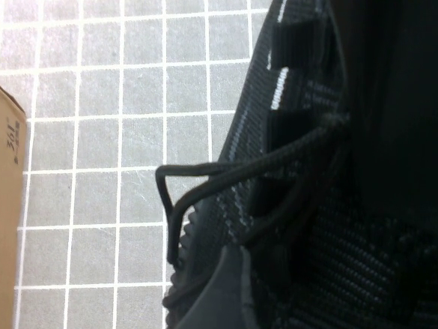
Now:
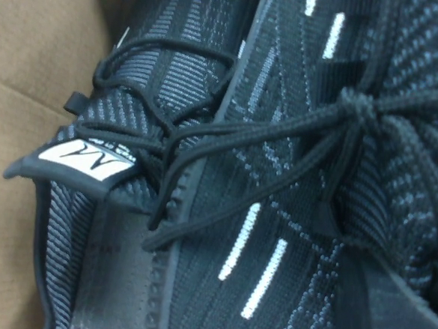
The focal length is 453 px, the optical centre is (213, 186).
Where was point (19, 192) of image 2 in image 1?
out of view
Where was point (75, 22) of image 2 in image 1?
out of view
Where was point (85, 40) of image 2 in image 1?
out of view
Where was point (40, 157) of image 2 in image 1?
out of view
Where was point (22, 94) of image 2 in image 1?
out of view
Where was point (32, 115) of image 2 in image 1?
out of view
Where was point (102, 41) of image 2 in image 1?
out of view
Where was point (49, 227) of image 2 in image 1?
out of view
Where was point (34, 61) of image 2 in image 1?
out of view
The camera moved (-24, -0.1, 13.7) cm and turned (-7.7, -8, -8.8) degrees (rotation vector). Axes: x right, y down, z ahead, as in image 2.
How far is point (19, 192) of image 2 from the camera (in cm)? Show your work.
In image 1: out of view, so can't triangulate
Estimated depth ≈ 21.8 cm
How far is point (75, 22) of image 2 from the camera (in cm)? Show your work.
In image 1: out of view, so can't triangulate
Estimated depth ≈ 24.8 cm
